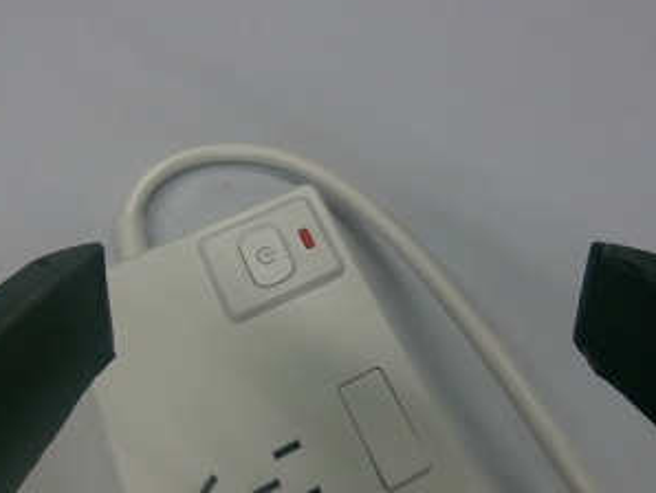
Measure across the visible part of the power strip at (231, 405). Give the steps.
Physical size ≈ 8.1 cm
Edge pixels: (116, 454), (392, 338)
Apparent size = √((392 − 116)² + (454 − 338)²) = 299 px
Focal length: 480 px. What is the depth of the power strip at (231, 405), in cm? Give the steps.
Distance = focal length × physical size / apparent size = 480 × 8.1 / 299 = 13.0 cm
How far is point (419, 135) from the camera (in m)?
0.190
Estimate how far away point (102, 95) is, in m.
0.198
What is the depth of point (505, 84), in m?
0.199
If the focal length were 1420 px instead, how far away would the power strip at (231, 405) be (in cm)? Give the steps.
Distance = focal length × physical size / apparent size = 1420 × 8.1 / 299 = 38.5 cm
